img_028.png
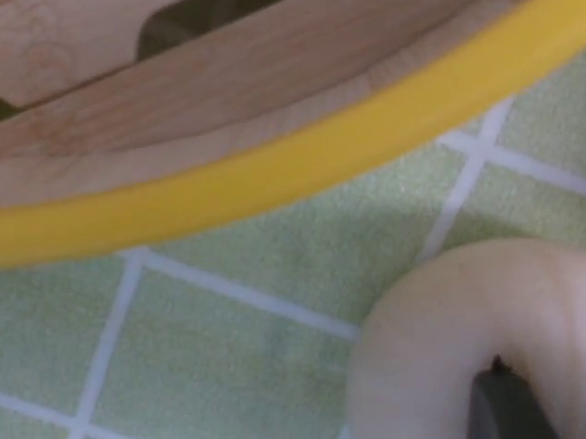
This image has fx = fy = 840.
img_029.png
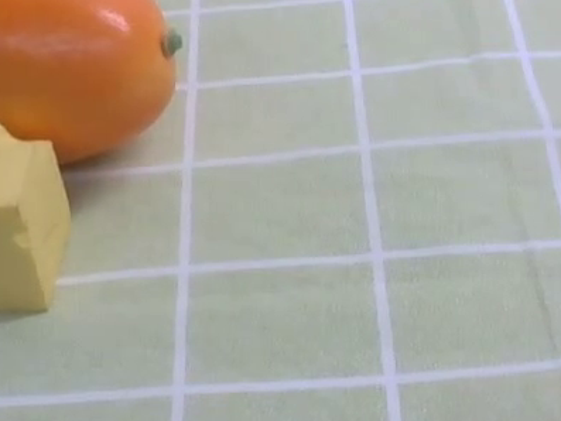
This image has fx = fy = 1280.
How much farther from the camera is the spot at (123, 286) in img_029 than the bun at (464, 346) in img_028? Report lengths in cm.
19.8 centimeters.
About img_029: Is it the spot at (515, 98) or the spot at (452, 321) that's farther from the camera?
The spot at (515, 98).
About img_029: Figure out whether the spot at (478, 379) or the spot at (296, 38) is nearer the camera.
The spot at (478, 379).
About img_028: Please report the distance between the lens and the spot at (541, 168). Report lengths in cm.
14.2 centimeters.
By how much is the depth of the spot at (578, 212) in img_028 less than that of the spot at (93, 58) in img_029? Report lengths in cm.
17.3 centimeters.
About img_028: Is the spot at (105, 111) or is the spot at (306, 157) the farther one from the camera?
The spot at (105, 111).
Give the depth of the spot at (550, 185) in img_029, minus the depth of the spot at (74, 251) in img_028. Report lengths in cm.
24.9 centimeters.
